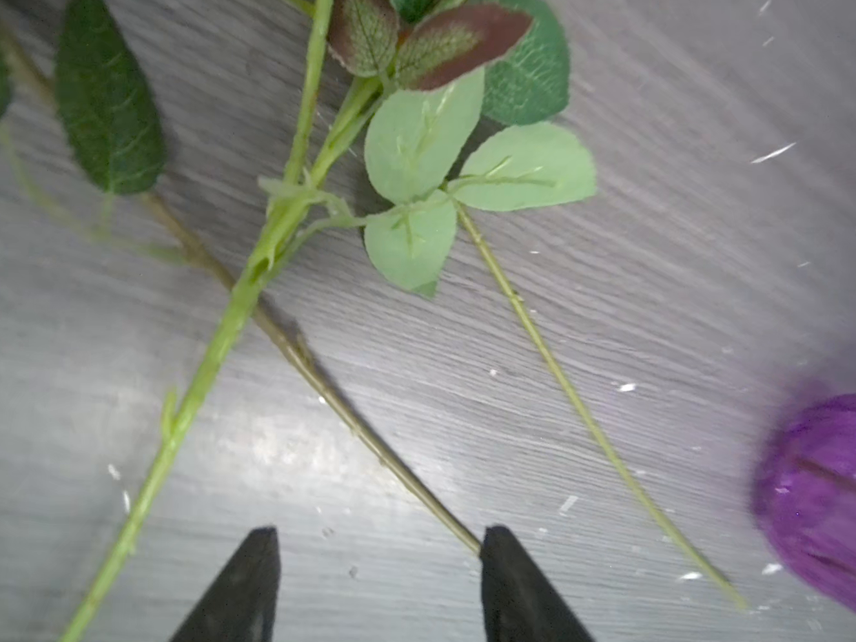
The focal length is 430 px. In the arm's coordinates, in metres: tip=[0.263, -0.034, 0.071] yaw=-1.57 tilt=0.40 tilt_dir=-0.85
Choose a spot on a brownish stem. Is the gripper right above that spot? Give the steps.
Brownish stem: pixel (344, 407)
Spot straight below the gripper: (316, 423)
Error right in the image ≈ 0.010 m
Error up in the image ≈ 0.006 m
Image right, in the arm's axes = (cos(yaw), sin(yaw)) = (cos(-1.57), sin(-1.57)) = (0.001, -1.000)
Image up, in the arm's axes = (-sin(yaw), cos(yaw)) = (1.000, 0.001)
Move = error right × image right + error up × image up = 0.010 × (0.001, -1.000) + 0.006 × (1.000, 0.001) = (0.006, -0.010) m
New position = tip + move = (0.263, -0.034) + (0.006, -0.010) = (0.269, -0.044) m
Length of the move = √(0.006² + (-0.010)²) = 0.012 m
Lined up (within 0.02 m)? 0.012 < 0.02, so yes
